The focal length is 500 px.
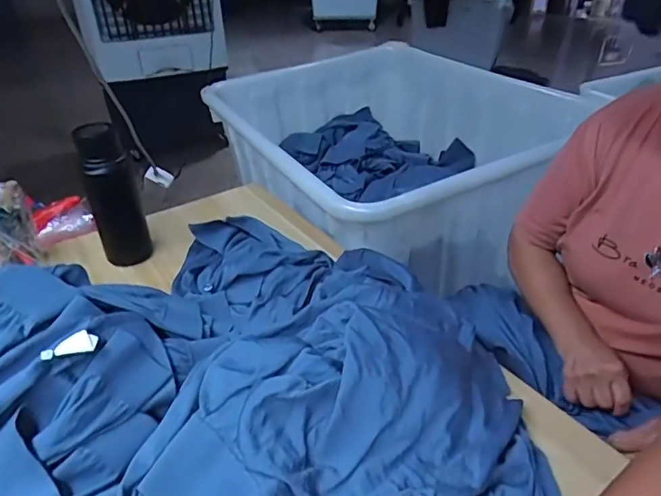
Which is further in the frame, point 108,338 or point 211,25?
point 211,25

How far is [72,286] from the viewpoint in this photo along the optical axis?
61.9 centimetres

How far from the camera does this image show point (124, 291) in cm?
66.2

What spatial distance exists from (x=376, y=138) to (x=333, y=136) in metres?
0.194

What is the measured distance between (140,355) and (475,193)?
675 millimetres

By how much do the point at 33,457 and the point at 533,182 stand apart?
94.0cm

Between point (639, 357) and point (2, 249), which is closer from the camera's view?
point (639, 357)

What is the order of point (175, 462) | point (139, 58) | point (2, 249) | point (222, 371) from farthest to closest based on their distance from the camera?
point (139, 58) → point (2, 249) → point (222, 371) → point (175, 462)

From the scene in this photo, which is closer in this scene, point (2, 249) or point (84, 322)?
point (84, 322)

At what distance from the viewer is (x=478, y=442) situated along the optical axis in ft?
1.757

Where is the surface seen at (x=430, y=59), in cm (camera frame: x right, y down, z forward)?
(27.8, -52.4, 140.4)

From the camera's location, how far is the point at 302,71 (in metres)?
1.517

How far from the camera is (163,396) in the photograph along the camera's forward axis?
589 mm

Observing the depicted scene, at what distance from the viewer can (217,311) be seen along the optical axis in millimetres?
743

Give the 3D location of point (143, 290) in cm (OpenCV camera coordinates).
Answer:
(-25.4, 5.8, 68.4)

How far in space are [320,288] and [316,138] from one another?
93.4 cm

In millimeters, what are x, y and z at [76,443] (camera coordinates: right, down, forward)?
(-257, 198, 511)

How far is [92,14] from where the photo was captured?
95.10 inches

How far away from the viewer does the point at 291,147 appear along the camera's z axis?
1595 mm

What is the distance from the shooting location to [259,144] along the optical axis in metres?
1.165

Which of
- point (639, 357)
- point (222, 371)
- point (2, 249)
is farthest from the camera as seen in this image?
point (2, 249)

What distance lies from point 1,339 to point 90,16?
2368 mm

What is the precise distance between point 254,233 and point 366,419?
49.2 centimetres
